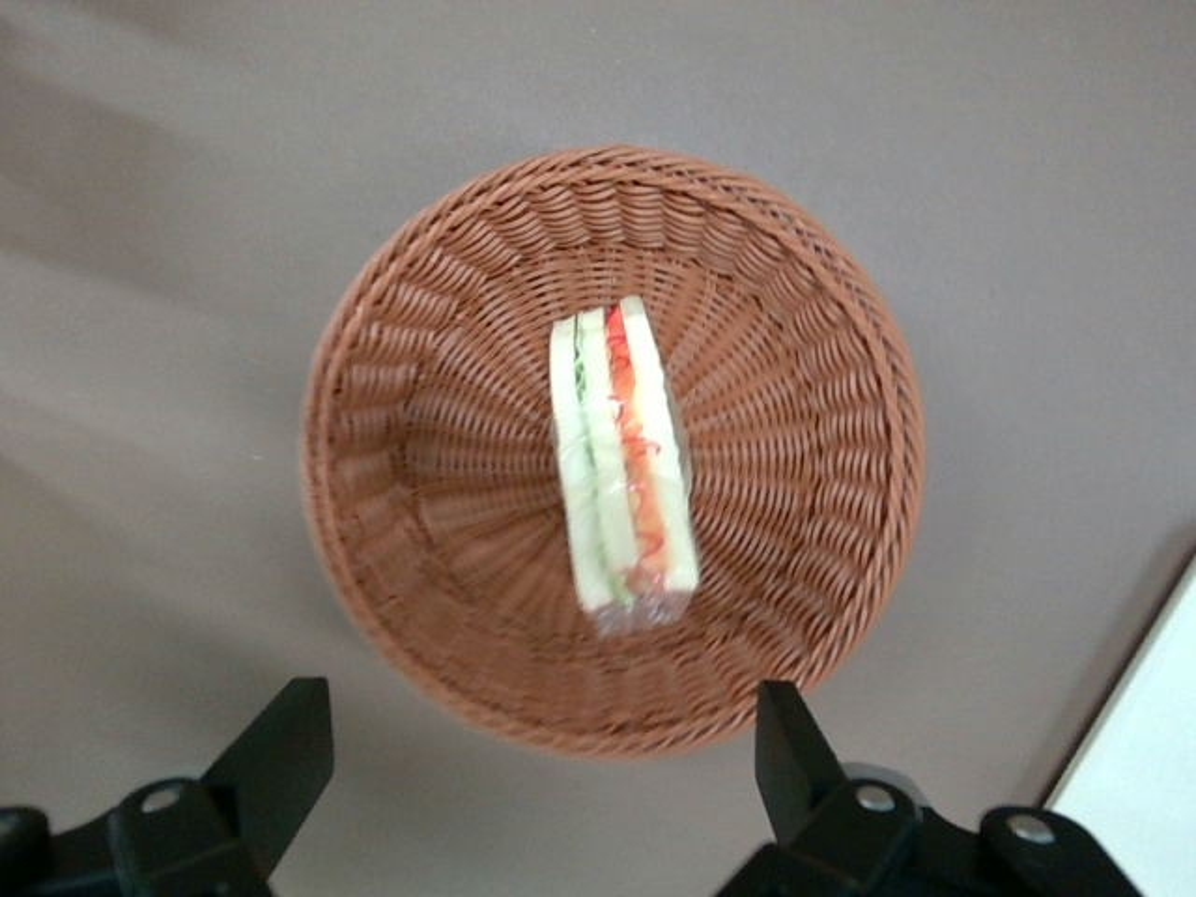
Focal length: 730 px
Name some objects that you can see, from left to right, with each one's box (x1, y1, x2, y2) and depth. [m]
- brown wicker basket: [303, 146, 921, 757], 0.390 m
- wrapped sandwich: [549, 297, 699, 634], 0.293 m

